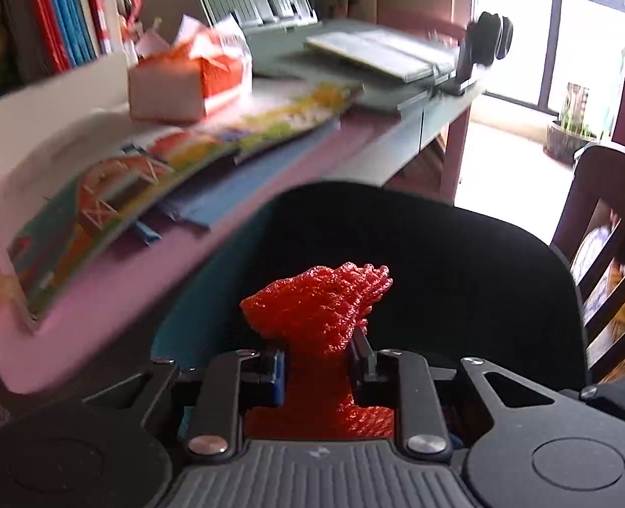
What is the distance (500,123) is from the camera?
91.03 inches

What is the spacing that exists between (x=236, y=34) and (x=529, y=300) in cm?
39.4

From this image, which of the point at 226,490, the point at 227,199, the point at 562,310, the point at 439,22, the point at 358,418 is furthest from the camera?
the point at 439,22

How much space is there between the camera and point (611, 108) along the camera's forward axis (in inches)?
68.99

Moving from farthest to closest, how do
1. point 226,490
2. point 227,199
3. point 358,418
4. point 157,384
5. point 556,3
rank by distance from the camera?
point 556,3 > point 227,199 > point 358,418 > point 157,384 > point 226,490

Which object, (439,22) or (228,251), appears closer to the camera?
(228,251)

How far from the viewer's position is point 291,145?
31.8cm

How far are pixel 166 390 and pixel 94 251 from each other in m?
0.159

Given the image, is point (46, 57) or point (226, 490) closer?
point (226, 490)

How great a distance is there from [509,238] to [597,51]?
8.396ft

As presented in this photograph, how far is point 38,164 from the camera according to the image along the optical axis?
307 millimetres

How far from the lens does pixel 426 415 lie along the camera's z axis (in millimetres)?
68

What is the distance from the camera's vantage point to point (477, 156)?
2008 millimetres

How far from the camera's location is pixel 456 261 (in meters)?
0.286

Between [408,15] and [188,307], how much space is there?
3.458 ft

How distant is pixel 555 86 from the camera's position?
195.5 centimetres

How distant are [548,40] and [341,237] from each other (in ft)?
8.413

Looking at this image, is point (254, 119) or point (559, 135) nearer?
point (254, 119)

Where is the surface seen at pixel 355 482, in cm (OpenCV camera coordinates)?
(0.7, 3.7, 5.2)

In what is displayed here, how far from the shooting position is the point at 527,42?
190.5cm

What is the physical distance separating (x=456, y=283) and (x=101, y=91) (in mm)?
501

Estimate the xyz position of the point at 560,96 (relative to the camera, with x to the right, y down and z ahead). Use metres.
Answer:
(1.700, -1.072, 1.971)

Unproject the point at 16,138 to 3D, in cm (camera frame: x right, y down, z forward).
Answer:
(-37.9, -14.3, 34.6)
